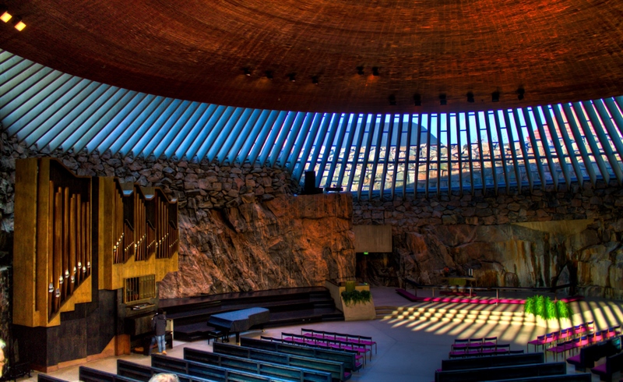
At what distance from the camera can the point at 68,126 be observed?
47.3 feet

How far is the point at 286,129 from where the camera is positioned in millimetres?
18469

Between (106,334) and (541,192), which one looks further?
(541,192)

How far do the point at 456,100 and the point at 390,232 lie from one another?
1003cm

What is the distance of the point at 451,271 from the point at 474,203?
3.13 m

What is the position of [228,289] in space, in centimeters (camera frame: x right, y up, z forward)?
(-295, -351, 1830)

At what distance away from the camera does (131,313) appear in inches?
452

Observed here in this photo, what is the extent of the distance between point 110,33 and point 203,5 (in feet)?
5.71

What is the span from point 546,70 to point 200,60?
660 cm

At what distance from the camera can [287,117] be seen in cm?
1814

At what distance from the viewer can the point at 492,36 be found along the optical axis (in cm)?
841

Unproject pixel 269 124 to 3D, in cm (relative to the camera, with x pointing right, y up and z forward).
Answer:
(-145, 232, 1789)

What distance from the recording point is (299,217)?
64.5 ft

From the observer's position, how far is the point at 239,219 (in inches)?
743

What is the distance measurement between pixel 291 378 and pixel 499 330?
7.72 meters

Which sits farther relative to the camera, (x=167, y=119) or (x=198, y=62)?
(x=167, y=119)

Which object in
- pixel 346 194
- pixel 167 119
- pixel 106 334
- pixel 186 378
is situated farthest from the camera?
pixel 346 194

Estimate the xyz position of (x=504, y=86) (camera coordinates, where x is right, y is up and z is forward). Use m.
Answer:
(4.19, 2.26, 11.18)

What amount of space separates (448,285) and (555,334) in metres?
7.80

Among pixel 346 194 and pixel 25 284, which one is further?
pixel 346 194

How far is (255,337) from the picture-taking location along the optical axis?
13234mm

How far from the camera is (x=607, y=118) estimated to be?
54.3 ft

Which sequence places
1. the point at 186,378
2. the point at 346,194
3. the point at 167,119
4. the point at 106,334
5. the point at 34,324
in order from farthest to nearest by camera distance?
the point at 346,194 → the point at 167,119 → the point at 106,334 → the point at 34,324 → the point at 186,378
